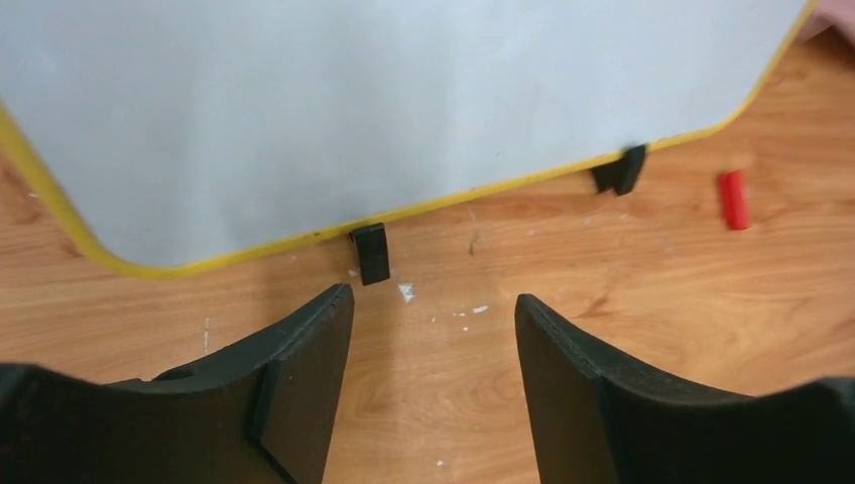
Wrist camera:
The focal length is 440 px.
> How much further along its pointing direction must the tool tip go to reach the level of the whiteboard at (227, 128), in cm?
3.1 centimetres
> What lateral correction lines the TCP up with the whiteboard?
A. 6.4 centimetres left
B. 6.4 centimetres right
A. 6.4 centimetres left
